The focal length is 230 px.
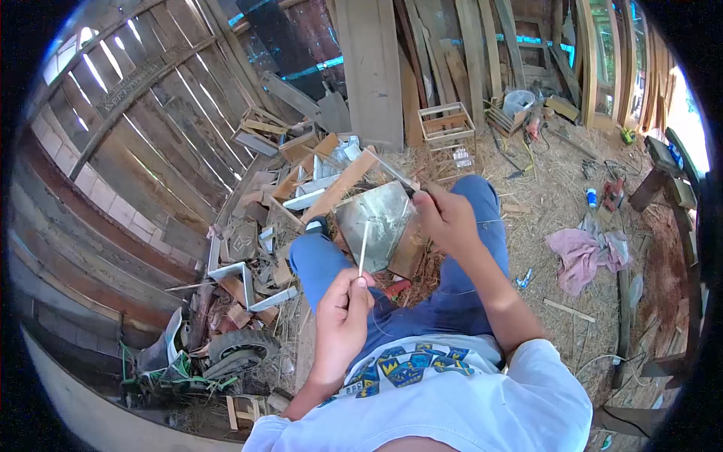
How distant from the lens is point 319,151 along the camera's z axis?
1.429 meters

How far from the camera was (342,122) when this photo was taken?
4.841 feet

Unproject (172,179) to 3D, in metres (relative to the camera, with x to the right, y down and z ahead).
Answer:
(-1.208, -0.315, 1.080)

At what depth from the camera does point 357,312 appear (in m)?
0.273

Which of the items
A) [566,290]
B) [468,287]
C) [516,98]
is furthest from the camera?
[516,98]

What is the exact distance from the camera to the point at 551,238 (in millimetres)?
784

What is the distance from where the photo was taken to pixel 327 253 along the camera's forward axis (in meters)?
0.653

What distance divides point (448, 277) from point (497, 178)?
2.526 feet

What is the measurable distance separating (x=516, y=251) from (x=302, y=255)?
2.849 ft

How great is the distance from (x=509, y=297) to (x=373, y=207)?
658mm

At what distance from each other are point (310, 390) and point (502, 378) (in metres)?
0.269

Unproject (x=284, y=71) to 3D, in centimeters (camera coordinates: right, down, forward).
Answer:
(-58.9, -118.6, 137.1)

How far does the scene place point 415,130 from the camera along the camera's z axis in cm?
124.4

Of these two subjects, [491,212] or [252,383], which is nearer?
[491,212]

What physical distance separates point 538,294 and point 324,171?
132.8 cm

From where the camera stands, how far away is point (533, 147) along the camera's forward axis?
98.3 centimetres

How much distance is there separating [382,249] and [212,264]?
3.362ft

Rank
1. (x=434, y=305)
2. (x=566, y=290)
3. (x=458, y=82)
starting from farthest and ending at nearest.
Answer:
(x=458, y=82), (x=566, y=290), (x=434, y=305)

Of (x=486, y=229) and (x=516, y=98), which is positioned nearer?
(x=486, y=229)

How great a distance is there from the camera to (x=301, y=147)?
55.45 inches

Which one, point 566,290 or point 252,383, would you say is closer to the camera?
point 566,290

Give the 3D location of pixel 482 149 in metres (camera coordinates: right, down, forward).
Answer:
(0.650, -0.433, 1.087)

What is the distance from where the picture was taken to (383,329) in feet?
1.573
